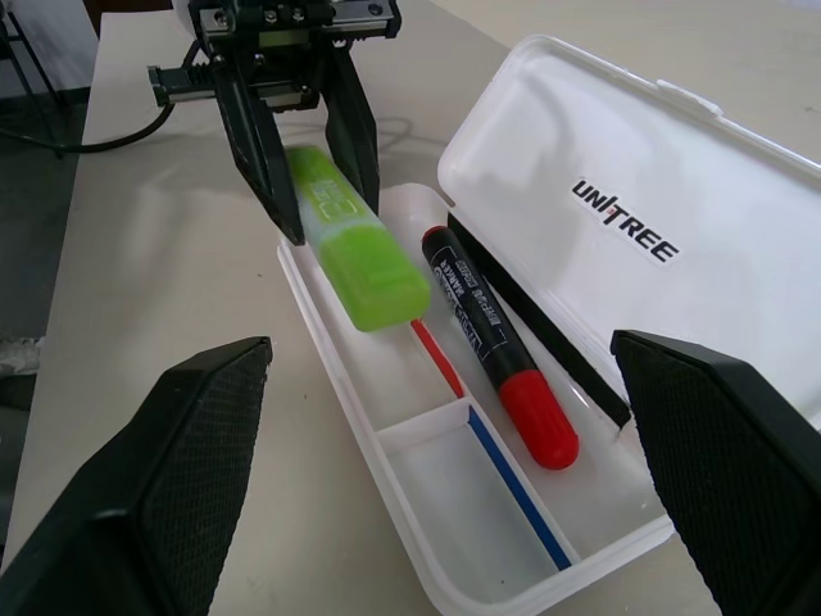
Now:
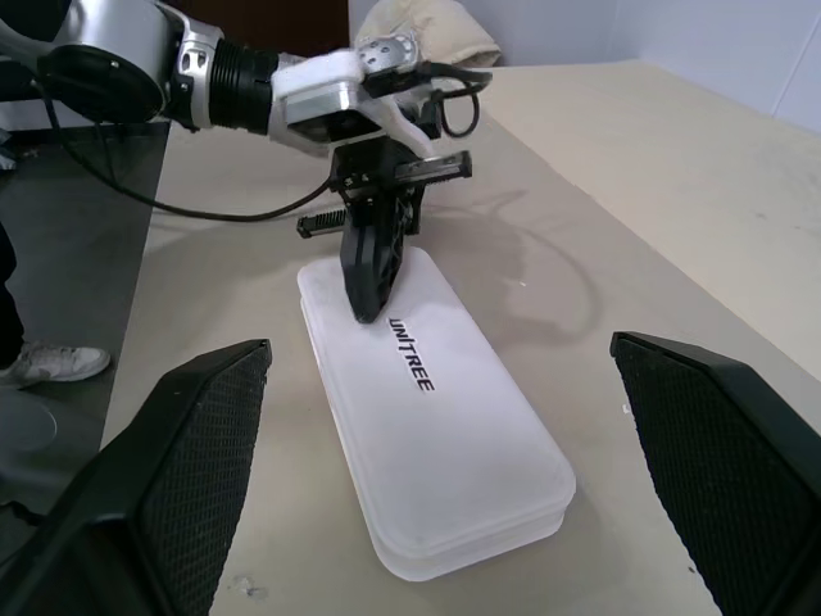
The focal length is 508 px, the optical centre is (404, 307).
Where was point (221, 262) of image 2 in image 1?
[173, 219]
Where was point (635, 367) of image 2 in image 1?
on the gripper
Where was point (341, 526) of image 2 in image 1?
[371, 550]
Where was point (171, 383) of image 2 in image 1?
on the gripper
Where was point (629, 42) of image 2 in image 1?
out of view
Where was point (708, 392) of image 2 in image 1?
on the gripper
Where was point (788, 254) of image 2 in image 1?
out of view
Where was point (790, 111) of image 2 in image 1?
out of view
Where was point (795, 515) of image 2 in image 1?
on the gripper
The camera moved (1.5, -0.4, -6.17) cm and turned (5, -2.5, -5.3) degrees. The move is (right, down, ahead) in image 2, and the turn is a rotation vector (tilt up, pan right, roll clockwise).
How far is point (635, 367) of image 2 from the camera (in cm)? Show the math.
Match in image 1: it moves with the camera, so can't triangulate
Estimated depth ≈ 9.5 cm
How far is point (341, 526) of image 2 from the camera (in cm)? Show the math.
Match in image 1: (371, 550)
Lens distortion: small
Without the rotation = (371, 550) rotated by (-5, 2.5, 5.3) degrees = (367, 603)
Shift in y = 603 − 526 = 77 px
Pixels from centre = 603 − 307 = 296 px
Depth = (focal length × move down − pixels from centre × move ahead) / shift = (508 × (-0.4) − 296 × (-6.17)) / 77 = (-203.2 − (-1826.32)) / 77 = 1623.12 / 77 = 21.1 cm
